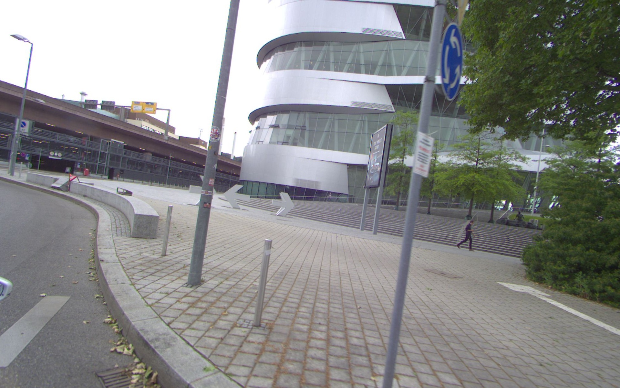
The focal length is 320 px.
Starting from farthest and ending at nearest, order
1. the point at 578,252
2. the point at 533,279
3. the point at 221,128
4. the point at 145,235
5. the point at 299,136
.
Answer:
the point at 299,136 > the point at 533,279 > the point at 578,252 > the point at 145,235 > the point at 221,128

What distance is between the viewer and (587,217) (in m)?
8.92

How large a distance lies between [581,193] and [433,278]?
6.74 metres

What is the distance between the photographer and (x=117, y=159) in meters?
68.4

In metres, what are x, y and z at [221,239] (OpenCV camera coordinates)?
(-2.47, 0.98, 8.75)

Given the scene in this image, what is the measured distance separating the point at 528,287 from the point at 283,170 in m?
57.7

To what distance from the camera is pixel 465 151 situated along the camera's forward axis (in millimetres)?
32878

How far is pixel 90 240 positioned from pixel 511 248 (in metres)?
23.6

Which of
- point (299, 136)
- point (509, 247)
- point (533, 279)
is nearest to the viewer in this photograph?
point (533, 279)

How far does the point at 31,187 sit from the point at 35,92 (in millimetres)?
48511

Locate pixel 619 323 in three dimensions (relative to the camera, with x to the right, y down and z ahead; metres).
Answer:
(5.84, 2.20, 6.04)

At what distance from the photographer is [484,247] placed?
21.1 meters

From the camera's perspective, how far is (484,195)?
34.0 m

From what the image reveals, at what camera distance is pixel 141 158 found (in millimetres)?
79583

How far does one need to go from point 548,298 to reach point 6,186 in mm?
22217

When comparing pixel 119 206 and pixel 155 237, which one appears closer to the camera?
pixel 155 237

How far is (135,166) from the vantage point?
69.7 metres

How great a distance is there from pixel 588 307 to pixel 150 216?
999 cm

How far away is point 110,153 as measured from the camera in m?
63.5

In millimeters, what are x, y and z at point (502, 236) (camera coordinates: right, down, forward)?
(14970, 2564, 24939)

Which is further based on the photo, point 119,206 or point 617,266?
point 119,206

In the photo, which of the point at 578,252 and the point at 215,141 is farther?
the point at 578,252

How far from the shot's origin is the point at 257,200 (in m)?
44.8
